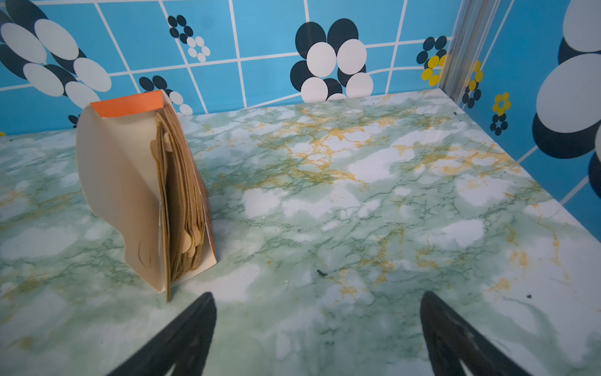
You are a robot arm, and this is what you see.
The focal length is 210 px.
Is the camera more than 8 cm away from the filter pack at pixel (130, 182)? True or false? true
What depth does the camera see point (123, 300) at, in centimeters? Maybe 17.8 cm.
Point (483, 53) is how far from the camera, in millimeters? Somewhere near 352 mm.
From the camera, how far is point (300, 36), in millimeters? About 366 mm from the camera.
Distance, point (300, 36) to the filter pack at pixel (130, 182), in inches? I'd say 12.9 in.
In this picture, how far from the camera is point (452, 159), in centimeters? I'd say 26.2 cm.
